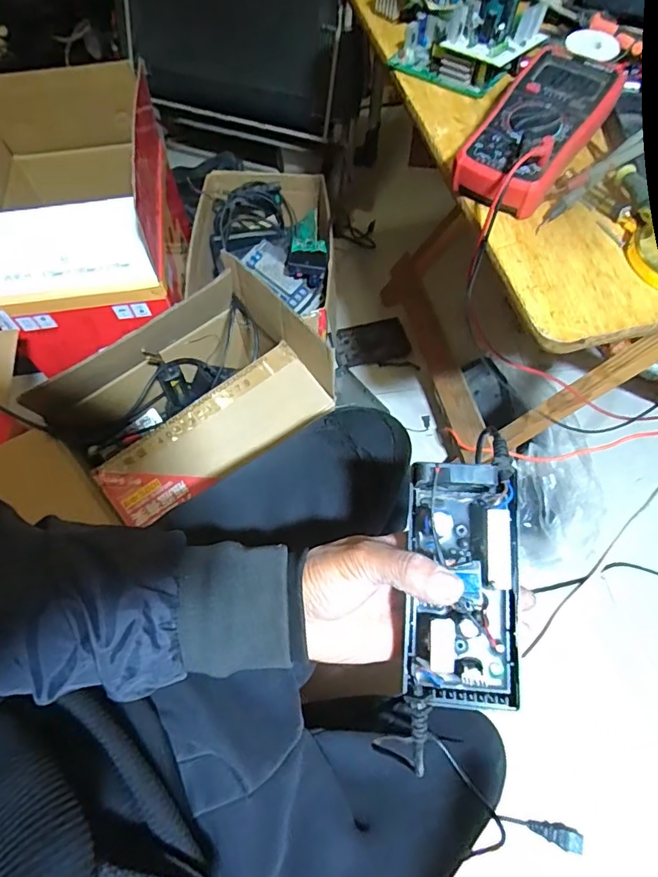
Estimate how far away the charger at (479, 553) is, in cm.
32.3
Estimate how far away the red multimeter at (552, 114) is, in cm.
47.4
